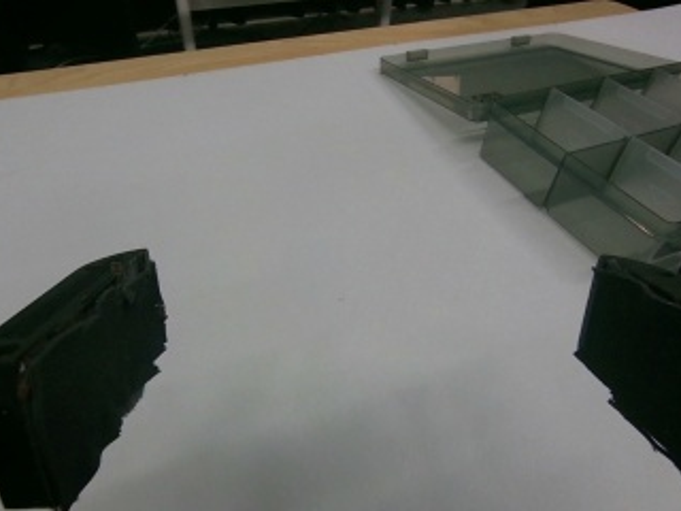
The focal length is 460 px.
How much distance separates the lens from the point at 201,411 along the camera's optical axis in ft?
0.59

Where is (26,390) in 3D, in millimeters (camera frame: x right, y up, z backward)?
(-39, -17, -55)

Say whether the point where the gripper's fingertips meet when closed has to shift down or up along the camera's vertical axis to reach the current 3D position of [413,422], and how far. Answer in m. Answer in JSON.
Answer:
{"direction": "down", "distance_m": 0.058}

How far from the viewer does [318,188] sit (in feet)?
0.93

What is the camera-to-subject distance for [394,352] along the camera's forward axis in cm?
20.5

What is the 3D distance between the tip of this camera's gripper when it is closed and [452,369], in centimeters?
10.6

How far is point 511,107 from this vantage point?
11.86 inches

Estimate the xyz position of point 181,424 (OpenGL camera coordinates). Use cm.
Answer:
(-6.2, -6.6, -17.7)

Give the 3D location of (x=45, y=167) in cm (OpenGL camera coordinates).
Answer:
(-18.7, 5.6, -28.6)

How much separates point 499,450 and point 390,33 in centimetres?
47.3

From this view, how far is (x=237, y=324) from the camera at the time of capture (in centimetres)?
21.1

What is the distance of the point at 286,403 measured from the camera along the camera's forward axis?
0.610 feet

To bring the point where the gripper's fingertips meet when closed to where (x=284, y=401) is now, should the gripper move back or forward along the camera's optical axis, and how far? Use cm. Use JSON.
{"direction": "forward", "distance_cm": 7.3}

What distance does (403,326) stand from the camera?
215 millimetres

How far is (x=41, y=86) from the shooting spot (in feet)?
1.28

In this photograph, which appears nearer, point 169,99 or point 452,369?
point 452,369

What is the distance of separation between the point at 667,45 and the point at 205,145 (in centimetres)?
47.6

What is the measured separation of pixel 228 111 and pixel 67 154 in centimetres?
11.4

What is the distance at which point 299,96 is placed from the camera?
1.193ft

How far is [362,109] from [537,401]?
0.24 meters

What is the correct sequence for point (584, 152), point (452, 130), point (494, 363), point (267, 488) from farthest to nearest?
point (452, 130) > point (584, 152) > point (494, 363) > point (267, 488)

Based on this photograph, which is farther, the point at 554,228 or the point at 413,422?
the point at 554,228

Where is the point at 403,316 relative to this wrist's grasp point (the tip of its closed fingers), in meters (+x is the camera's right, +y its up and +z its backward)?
(0.024, -0.021, -0.106)

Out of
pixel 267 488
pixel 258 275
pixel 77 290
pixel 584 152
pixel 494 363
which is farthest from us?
pixel 584 152

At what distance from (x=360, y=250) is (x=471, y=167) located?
11.2 cm

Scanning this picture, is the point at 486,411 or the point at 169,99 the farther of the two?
the point at 169,99

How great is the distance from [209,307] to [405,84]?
0.26 metres
